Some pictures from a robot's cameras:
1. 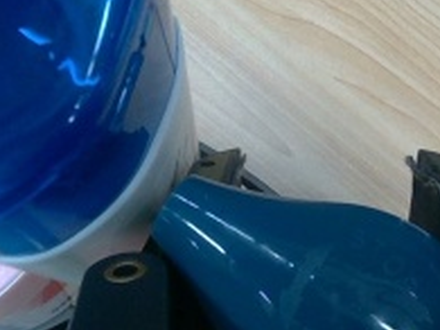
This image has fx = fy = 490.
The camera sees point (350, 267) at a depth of 2.9 inches.
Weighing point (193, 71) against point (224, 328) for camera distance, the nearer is point (224, 328).
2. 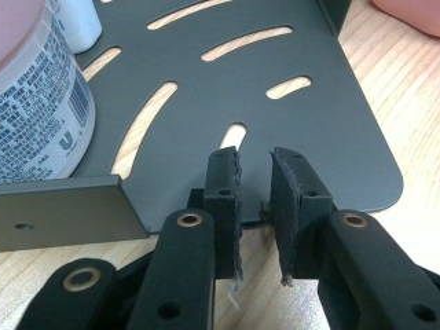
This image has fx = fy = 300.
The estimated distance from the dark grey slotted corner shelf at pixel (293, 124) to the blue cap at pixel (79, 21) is 4.5 inches.
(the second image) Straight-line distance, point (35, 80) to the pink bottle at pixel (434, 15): 7.6 inches.
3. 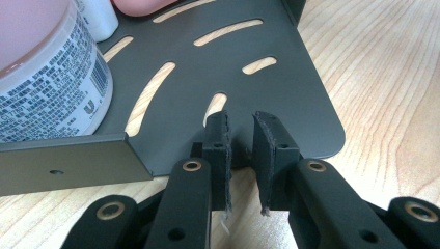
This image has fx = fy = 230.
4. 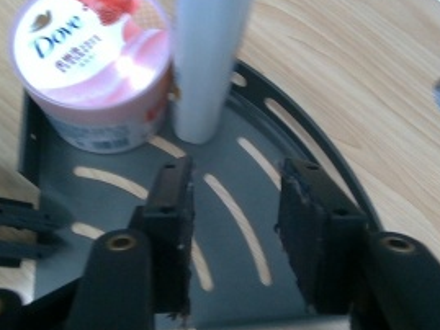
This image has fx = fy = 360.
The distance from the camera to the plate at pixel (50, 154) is 9.8 inches.
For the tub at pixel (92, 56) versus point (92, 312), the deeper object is the tub at pixel (92, 56).
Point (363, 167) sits 11.1 inches from the camera.
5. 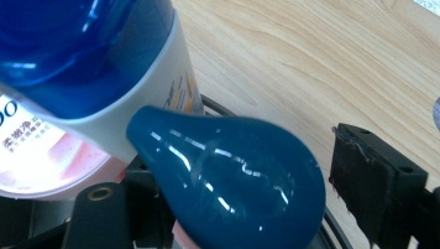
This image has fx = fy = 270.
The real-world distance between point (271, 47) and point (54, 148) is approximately 7.4 inches.
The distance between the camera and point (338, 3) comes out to 10.3 inches.
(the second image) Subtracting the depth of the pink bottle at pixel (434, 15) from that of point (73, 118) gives -2.0 inches.
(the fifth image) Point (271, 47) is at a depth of 9.7 inches.
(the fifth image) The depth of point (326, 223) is 6.9 inches.
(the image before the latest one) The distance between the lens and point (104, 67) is 7.9 inches.
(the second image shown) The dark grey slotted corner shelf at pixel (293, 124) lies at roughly 5.2 inches from the camera.
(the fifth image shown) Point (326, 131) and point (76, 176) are 7.1 inches apart.
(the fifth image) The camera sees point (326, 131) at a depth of 8.5 inches.
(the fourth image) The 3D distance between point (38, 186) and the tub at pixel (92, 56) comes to 4.0 inches.
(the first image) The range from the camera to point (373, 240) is 3.1 inches.
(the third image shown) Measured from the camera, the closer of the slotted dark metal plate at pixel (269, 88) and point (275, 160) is point (275, 160).
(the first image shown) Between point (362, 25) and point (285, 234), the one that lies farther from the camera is point (362, 25).
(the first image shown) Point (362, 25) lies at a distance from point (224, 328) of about 8.4 inches.
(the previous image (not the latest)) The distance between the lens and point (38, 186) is 9.5 inches.
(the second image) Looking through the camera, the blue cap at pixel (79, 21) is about 5.6 inches away.
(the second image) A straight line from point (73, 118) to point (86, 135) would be 0.4 inches long.
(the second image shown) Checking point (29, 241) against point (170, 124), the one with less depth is point (29, 241).
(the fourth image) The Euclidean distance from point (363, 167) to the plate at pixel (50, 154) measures 9.3 inches.
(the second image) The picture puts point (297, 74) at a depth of 5.9 inches.
